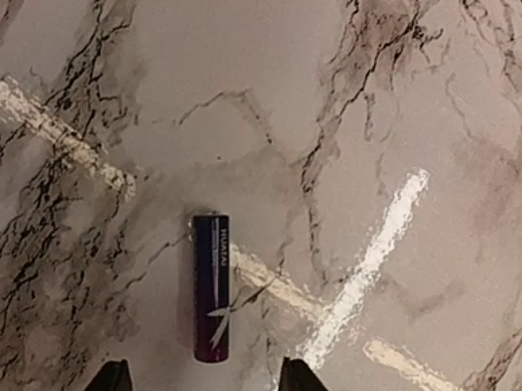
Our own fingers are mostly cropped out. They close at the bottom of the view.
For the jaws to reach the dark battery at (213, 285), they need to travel 2 mm right, 1 mm up and 34 mm forward.
